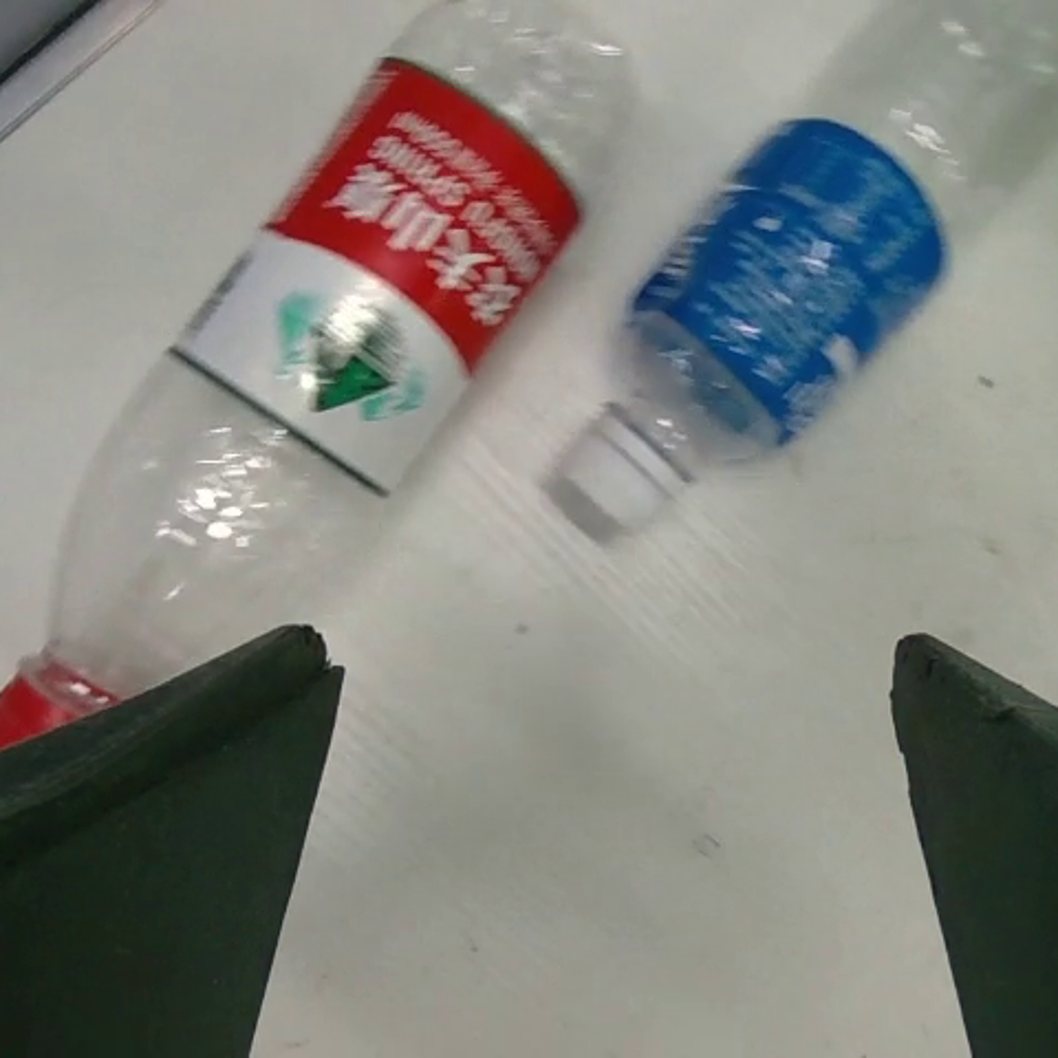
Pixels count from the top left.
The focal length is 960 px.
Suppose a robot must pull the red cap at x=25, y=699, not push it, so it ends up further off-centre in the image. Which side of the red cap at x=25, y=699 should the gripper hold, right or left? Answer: left
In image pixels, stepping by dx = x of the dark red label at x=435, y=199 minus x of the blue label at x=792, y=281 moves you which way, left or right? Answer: left
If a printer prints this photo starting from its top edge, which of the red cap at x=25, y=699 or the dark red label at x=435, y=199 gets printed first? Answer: the dark red label
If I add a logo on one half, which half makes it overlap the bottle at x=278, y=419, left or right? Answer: left
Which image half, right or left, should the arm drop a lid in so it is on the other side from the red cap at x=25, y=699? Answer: right
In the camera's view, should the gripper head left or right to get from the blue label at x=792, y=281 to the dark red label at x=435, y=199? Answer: left
